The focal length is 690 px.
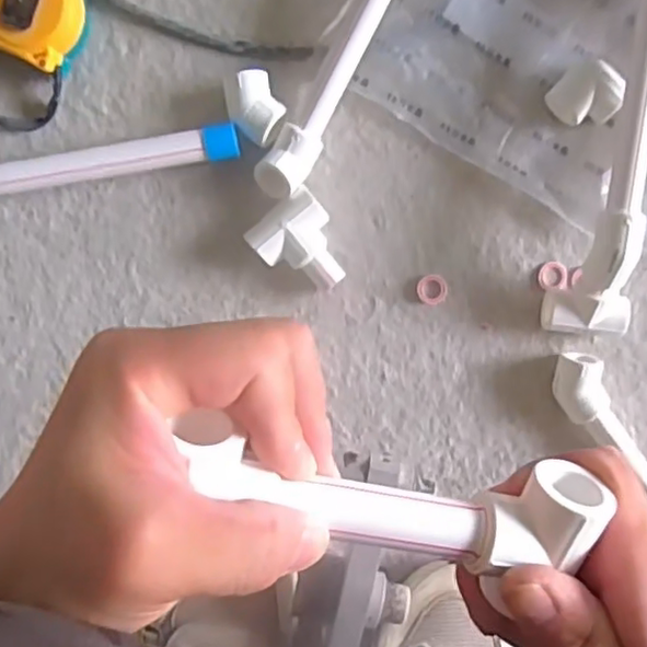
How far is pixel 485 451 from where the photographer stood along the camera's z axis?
19.77 inches

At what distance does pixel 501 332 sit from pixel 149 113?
290mm

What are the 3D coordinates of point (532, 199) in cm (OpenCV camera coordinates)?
(14.6, -8.6, 48.4)

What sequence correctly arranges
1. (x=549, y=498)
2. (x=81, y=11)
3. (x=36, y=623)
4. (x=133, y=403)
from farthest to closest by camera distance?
(x=81, y=11)
(x=549, y=498)
(x=133, y=403)
(x=36, y=623)

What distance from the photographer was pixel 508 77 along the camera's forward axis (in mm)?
482

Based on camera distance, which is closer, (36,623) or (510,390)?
(36,623)

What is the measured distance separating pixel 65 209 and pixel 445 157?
0.27 m

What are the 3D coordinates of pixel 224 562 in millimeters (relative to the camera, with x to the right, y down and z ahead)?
(-27, 65, 186)

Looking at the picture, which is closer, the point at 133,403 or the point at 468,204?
the point at 133,403

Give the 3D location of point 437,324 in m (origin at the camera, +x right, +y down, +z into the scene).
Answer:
(0.082, 0.001, 0.497)

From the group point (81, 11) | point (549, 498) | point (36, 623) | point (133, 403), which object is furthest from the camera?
point (81, 11)

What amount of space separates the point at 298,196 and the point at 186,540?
12.56 inches

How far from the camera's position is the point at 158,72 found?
19.26 inches

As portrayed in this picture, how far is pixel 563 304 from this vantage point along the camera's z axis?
0.47m

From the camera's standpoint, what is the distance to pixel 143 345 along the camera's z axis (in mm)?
201

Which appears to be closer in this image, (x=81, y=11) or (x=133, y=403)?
(x=133, y=403)

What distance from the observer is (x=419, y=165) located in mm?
489

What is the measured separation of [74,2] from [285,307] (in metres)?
0.23

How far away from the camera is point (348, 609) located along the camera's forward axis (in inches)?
16.19

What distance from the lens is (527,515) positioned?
0.23 meters

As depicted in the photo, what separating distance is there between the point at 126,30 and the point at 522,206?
0.29m

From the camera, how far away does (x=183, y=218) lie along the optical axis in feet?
1.63
